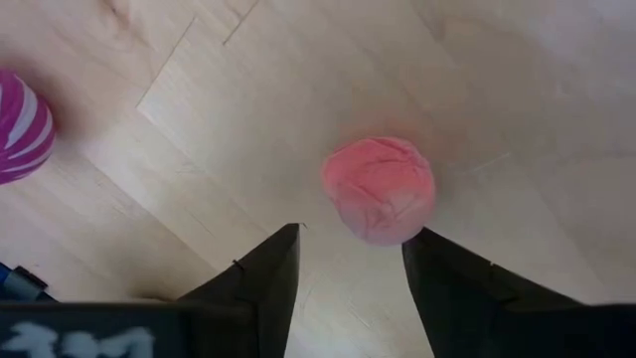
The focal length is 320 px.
[request] If the striped ball at (22,124) and the pink fruit at (378,188) traded places, would the striped ball at (22,124) end up to the right or left of the pink fruit at (378,188)?
[reply] right
[request] If the wrist camera were rolled a full turn about its viewing axis before the shot, which side of the pink fruit at (378,188) would the striped ball at (22,124) appear on, right or left?
[reply] left
